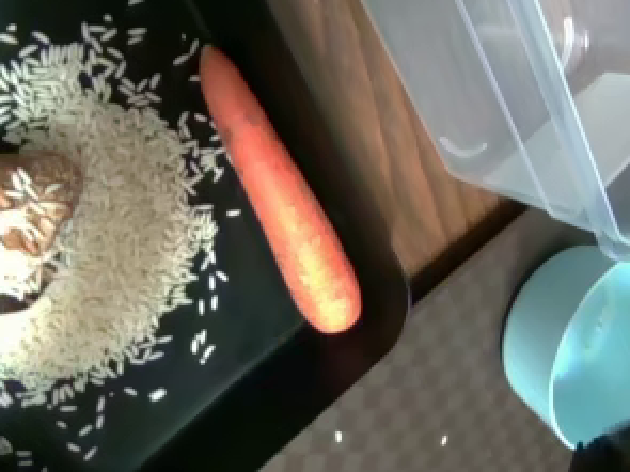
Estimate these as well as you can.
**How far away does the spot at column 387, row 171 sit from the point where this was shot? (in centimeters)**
The spot at column 387, row 171 sits 33.5 cm from the camera.

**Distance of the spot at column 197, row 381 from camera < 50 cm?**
Yes

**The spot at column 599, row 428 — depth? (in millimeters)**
From the lens, the spot at column 599, row 428 is about 423 mm away.

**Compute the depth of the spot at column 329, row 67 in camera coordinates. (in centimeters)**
The camera is separated from the spot at column 329, row 67 by 30.0 cm.

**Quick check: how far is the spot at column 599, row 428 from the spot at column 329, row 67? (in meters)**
The distance separating the spot at column 599, row 428 and the spot at column 329, row 67 is roughly 0.273 m.

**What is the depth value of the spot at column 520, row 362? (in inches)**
From where the picture was taken, the spot at column 520, row 362 is about 15.7 in away.

